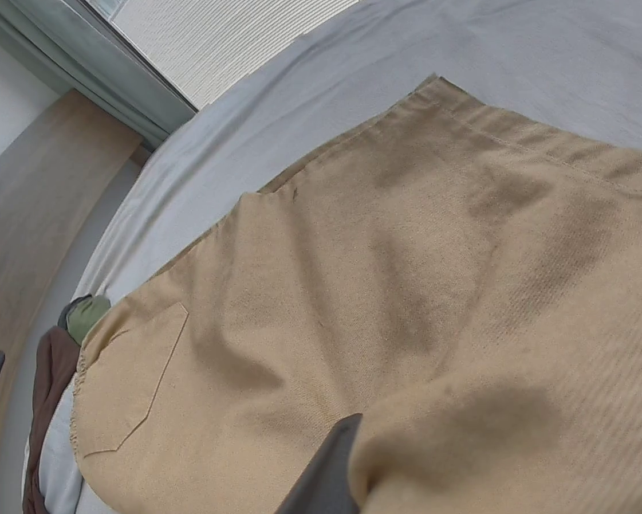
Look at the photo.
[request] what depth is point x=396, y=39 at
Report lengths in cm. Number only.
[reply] 31.7
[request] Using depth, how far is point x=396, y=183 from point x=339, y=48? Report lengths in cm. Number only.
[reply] 41.1
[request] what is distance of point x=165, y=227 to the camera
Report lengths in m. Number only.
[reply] 0.442
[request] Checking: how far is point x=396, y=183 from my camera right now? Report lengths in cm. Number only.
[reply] 15.4
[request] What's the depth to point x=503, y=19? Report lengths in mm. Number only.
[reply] 209
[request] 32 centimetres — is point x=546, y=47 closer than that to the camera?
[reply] Yep
